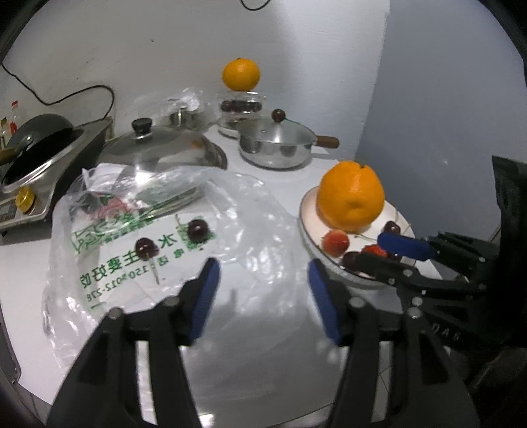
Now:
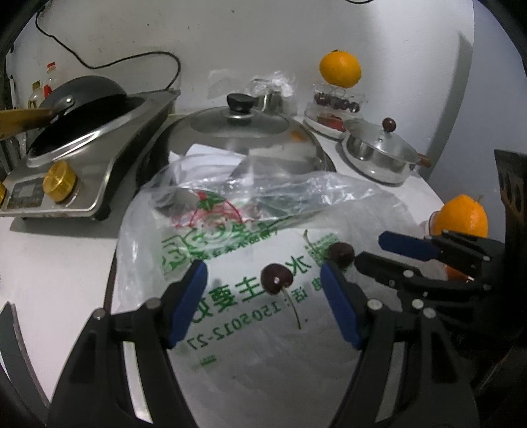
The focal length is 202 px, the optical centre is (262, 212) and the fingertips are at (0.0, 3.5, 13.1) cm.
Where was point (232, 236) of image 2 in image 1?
[123, 222]
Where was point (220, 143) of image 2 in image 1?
[128, 159]
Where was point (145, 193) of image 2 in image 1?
[67, 197]
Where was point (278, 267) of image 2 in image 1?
[144, 240]
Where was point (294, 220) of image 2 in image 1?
[172, 208]
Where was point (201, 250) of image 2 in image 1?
[103, 233]
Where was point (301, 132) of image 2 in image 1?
[197, 140]
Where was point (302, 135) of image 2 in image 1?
[198, 142]
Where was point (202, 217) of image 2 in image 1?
[106, 211]
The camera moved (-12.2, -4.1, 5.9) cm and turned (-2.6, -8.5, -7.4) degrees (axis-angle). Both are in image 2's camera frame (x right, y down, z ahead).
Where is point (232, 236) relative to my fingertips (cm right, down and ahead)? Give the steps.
Same point in image 1: (123, 222)
Lens distortion: too large to triangulate
Depth by eye ≈ 19.5 cm
Right of the camera = (x - centre x) × depth / focal length = (232 - 262) × 19.5 / 202 = -2.9 cm
Down from the camera = (y - centre y) × depth / focal length = (236 - 212) × 19.5 / 202 = 2.3 cm
From the fingertips = (right, down, depth) - fingertips = (-2.9, 2.3, 19.5) - (0.0, 3.5, 13.1) = (-2.9, -1.2, 6.4) cm
Between the fingers? no
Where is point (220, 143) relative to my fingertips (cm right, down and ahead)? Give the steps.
Same point in image 1: (128, 159)
Lens distortion: too large to triangulate
Depth by eye ≈ 23.2 cm
Right of the camera ≈ -5.1 cm
Down from the camera ≈ -8.5 cm
From the fingertips = (right, down, depth) - fingertips = (-5.1, -8.5, 23.2) - (0.0, 3.5, 13.1) = (-5.1, -12.0, 10.1) cm
Between the fingers? no
